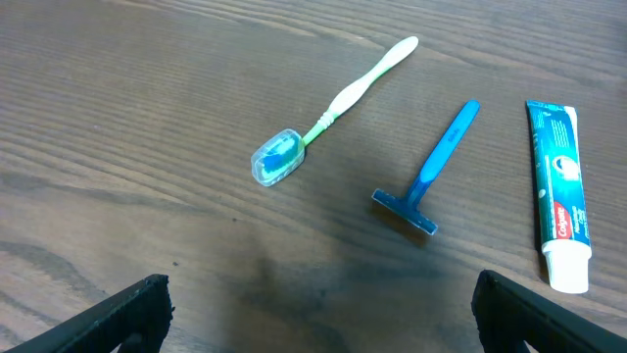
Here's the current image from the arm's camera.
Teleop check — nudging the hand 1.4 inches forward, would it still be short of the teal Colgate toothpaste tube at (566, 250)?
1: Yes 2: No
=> 1
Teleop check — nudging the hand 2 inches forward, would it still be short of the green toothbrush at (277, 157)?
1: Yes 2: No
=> 1
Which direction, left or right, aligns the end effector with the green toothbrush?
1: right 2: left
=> 2
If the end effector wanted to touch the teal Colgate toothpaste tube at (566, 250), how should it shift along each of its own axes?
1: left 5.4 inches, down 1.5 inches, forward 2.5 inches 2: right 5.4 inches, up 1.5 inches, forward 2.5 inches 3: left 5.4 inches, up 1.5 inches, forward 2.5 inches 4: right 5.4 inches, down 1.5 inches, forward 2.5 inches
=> 4
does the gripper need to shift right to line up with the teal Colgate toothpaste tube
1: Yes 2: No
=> 1
